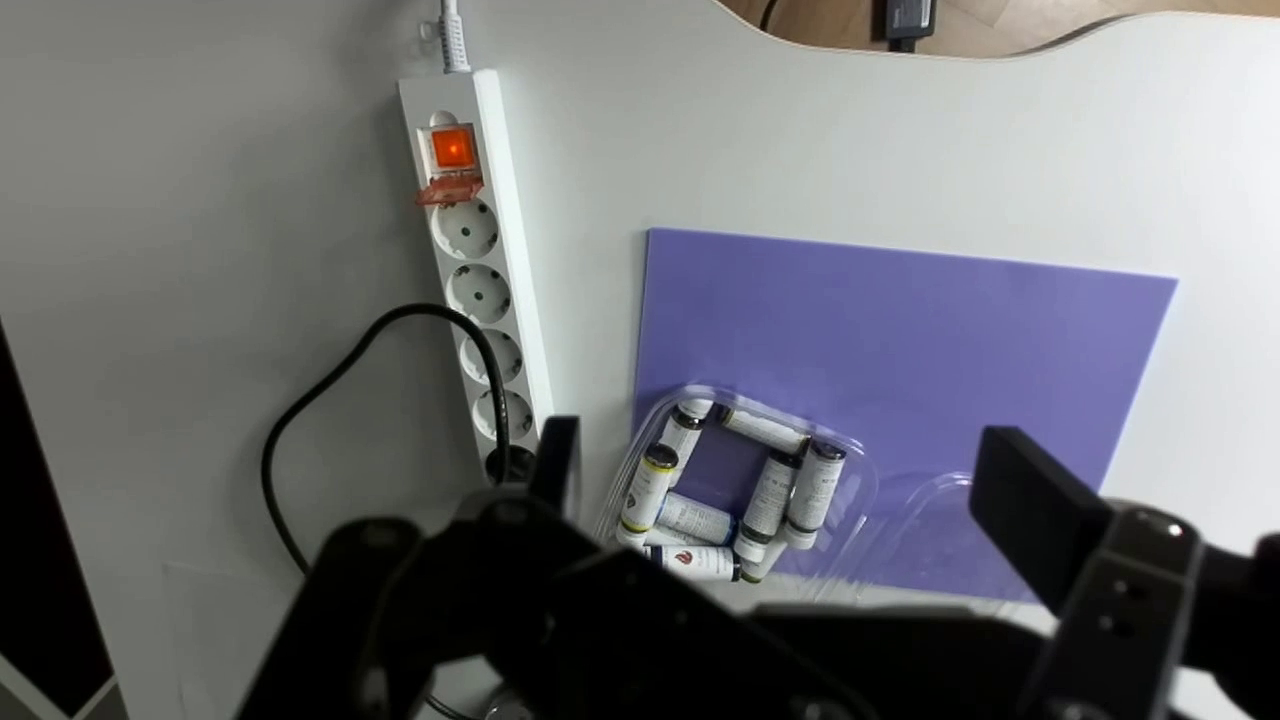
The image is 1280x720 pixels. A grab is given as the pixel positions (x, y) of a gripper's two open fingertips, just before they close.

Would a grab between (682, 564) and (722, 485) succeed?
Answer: Yes

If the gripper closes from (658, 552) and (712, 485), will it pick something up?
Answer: Yes

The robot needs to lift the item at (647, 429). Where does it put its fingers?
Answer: [[739, 460], [846, 491]]

